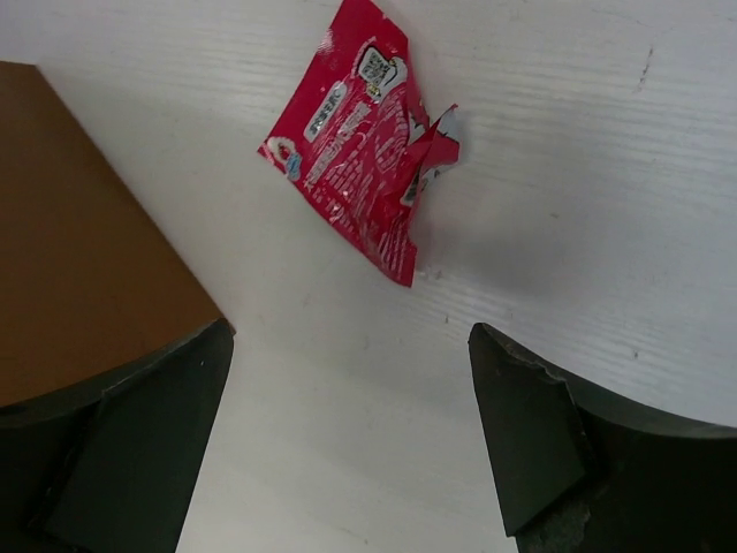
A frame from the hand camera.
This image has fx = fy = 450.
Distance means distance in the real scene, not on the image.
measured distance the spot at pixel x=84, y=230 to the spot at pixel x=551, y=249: 231mm
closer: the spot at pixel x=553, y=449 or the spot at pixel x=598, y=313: the spot at pixel x=553, y=449
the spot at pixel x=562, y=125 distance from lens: 179mm
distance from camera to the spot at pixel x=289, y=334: 257mm
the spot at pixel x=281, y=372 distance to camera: 267mm
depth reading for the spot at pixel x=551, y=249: 193mm
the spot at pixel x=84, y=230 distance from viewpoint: 234mm
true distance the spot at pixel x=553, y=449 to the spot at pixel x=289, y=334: 190mm
